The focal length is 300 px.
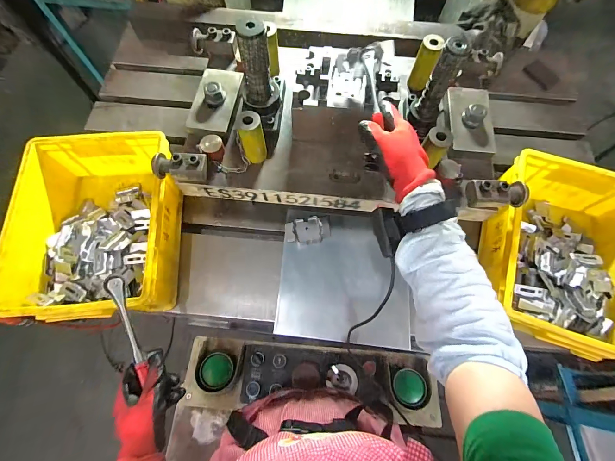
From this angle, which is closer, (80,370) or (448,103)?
(448,103)

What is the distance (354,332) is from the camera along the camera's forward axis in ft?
1.92

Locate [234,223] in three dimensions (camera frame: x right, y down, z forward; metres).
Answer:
(-0.168, -0.016, 0.695)

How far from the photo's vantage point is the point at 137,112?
2.544ft

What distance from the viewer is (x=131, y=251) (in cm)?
57.8

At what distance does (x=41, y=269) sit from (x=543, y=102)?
122.7 cm

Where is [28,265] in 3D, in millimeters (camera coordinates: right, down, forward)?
(-508, 64, 553)

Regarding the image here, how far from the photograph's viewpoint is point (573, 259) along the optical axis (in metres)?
0.59

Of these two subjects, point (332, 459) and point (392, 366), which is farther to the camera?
point (392, 366)

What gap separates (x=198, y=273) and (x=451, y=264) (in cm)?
48.4

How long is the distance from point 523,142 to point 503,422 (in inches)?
29.82

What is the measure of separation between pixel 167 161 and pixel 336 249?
1.201 feet

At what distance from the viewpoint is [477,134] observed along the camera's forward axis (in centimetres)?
58.4

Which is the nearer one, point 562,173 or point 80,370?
point 562,173

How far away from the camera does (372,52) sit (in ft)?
1.57

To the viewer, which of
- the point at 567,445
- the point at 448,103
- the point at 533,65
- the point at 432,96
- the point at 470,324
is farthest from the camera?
the point at 533,65

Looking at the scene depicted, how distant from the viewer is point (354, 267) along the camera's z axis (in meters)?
0.63

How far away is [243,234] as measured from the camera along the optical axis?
0.69m

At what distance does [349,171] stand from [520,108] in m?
0.61

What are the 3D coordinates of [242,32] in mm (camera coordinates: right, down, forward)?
(-94, -289, 443)

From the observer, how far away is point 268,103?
571mm

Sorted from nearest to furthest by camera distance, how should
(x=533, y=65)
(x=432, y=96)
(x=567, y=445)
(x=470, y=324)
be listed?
(x=470, y=324) < (x=432, y=96) < (x=567, y=445) < (x=533, y=65)

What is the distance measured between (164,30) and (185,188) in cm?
59.7
